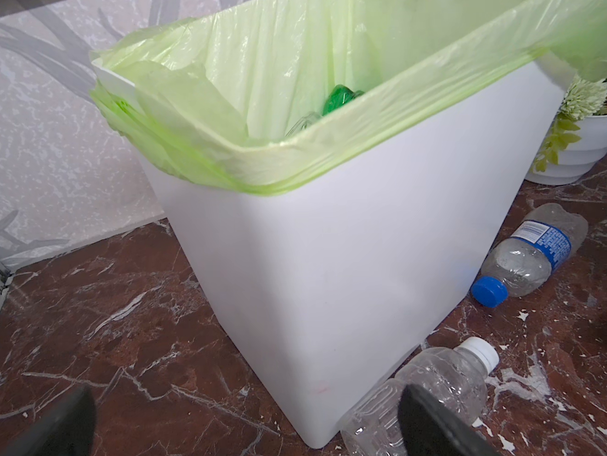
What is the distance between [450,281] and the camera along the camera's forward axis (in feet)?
1.057

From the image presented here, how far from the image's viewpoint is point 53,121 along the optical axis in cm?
43.9

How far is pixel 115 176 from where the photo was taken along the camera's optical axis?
0.530 metres

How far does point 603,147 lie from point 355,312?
0.504 meters

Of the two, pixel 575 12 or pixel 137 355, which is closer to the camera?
pixel 575 12

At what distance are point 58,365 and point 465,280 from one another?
1.705 ft

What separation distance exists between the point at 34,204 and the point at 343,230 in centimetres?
62.6

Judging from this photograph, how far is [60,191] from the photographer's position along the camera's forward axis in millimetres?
500

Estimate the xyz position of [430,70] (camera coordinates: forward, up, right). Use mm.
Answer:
(120, 52, 43)

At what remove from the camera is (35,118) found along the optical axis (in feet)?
1.393

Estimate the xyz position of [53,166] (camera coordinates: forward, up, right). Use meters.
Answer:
(0.473, 0.101, -0.439)

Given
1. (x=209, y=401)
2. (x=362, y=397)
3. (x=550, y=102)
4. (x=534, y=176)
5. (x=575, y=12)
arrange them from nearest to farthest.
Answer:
(x=575, y=12) < (x=550, y=102) < (x=362, y=397) < (x=209, y=401) < (x=534, y=176)

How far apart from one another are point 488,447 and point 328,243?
0.073 meters

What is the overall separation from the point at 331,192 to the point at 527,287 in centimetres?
37.2

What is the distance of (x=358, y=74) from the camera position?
37.8cm

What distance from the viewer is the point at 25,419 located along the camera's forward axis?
324 mm

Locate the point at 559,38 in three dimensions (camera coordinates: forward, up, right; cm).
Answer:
(17.5, 8.6, 12.0)

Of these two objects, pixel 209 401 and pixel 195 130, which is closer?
pixel 195 130

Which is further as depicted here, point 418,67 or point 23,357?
point 23,357

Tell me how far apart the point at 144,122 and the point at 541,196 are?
58.9cm

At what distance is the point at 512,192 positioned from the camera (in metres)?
0.307

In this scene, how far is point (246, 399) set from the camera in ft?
1.119

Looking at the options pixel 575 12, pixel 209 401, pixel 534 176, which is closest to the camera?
pixel 575 12
